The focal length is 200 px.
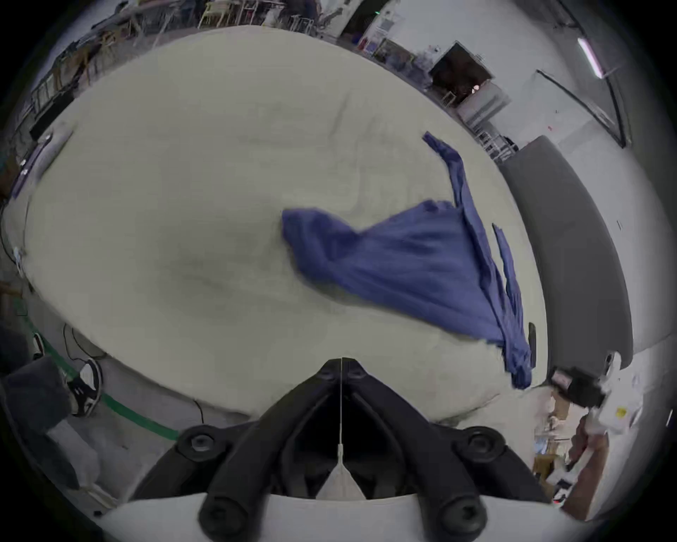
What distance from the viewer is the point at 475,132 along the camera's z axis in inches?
165.17

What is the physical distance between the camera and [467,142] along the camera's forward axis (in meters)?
0.81
